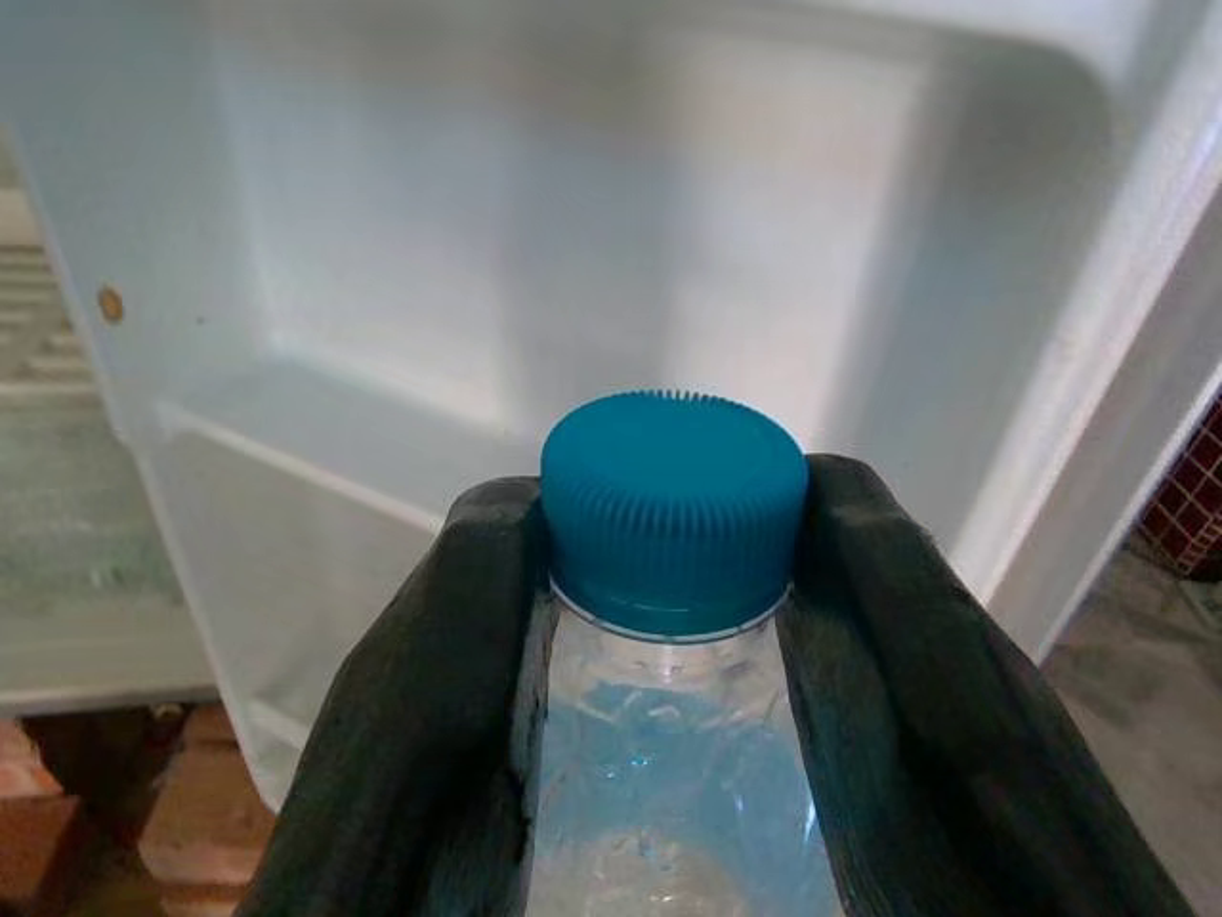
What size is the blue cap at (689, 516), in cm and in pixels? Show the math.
True size: about 2.7 cm
Edges: (545, 516), (800, 516)
Size in pixels = 800 - 545 = 255 px
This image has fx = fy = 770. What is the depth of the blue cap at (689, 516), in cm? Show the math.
Depth = focal length * true size / size in pixels = 770 * 2.7 / 255 = 8.2 cm
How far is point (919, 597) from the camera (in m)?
0.07
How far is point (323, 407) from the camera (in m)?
0.34
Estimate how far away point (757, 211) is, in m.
0.24
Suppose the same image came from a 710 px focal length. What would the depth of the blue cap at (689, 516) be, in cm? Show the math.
Depth = focal length * true size / size in pixels = 710 * 2.7 / 255 = 7.5 cm
